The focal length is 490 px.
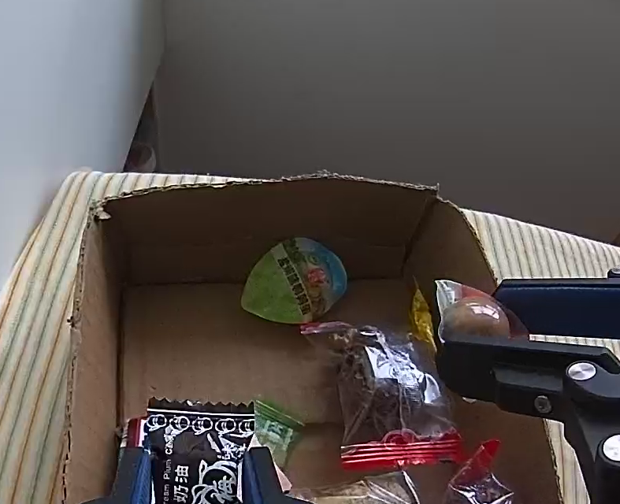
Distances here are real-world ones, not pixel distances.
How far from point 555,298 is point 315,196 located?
11.3 centimetres

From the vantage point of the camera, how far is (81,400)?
0.141 meters

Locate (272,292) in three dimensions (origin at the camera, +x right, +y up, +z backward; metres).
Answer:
(-0.017, -0.018, -0.220)

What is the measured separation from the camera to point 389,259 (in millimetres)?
253

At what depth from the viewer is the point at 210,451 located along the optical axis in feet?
0.363

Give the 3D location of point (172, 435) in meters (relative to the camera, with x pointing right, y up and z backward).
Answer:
(-0.034, -0.046, -0.112)

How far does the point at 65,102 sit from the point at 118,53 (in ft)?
0.446

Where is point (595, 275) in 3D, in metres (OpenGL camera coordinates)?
(0.212, -0.007, -0.311)

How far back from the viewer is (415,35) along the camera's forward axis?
623mm

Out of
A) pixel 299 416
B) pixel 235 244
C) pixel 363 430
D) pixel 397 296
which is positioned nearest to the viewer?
pixel 363 430

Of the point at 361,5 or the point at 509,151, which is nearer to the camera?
the point at 361,5

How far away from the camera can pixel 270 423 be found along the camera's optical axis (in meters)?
0.194

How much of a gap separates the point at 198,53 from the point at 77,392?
1.961 ft

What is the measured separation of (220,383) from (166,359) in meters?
0.027

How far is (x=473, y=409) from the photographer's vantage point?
7.81 inches

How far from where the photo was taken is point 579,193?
0.837m

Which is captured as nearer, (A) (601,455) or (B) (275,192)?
(A) (601,455)

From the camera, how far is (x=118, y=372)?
0.196m

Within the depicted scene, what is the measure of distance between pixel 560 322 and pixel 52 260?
238 mm

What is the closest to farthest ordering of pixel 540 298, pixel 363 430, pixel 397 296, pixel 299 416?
1. pixel 540 298
2. pixel 363 430
3. pixel 299 416
4. pixel 397 296

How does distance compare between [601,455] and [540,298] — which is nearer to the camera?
[601,455]

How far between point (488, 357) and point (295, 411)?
10.7 cm

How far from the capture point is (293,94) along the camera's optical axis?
27.33 inches
